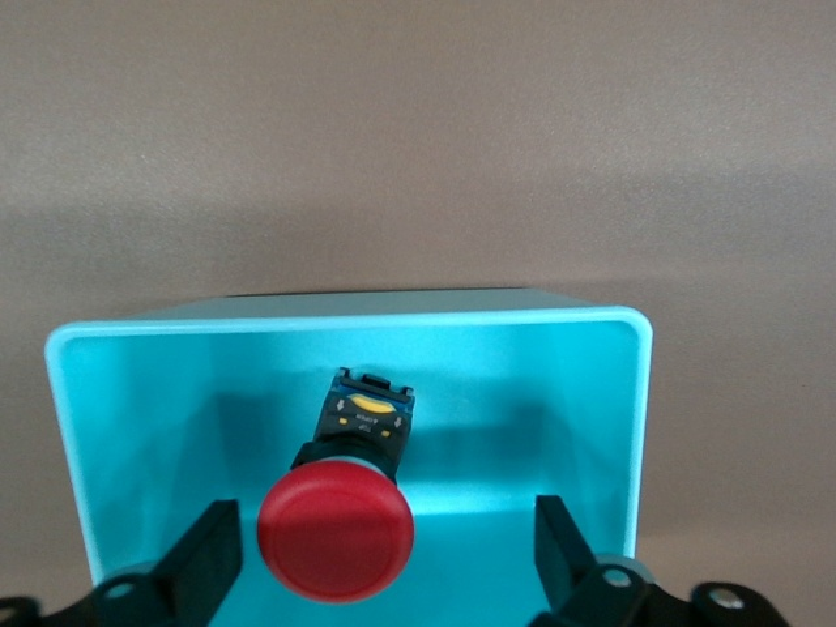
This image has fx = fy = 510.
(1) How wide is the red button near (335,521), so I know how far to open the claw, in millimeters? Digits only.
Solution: 37
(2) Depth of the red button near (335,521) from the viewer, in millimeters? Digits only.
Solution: 120
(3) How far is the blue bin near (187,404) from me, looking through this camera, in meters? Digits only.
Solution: 0.174
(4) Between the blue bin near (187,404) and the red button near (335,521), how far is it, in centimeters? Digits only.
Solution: 8.3
